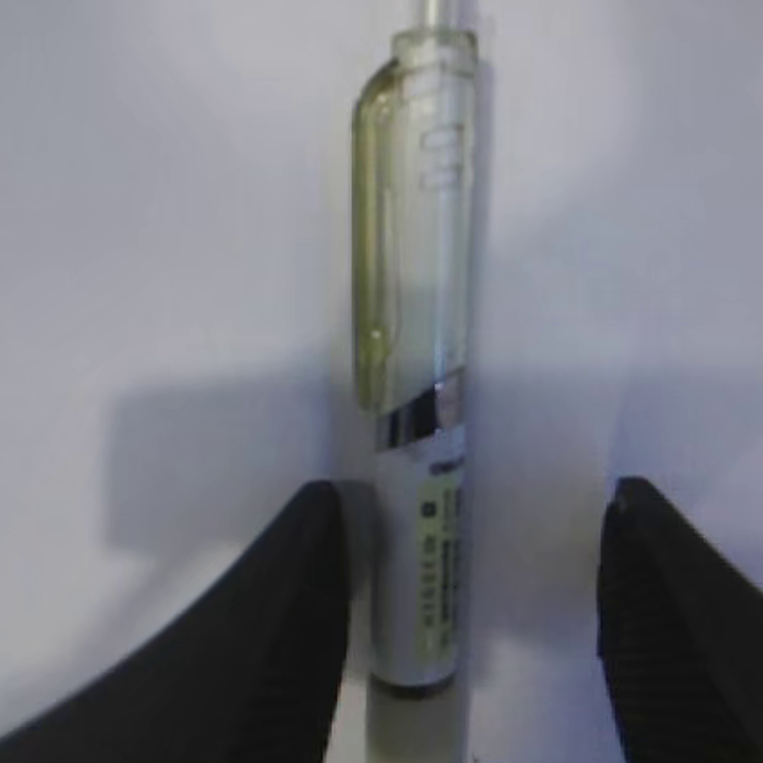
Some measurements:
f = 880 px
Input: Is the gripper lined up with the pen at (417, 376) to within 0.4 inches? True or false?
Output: false
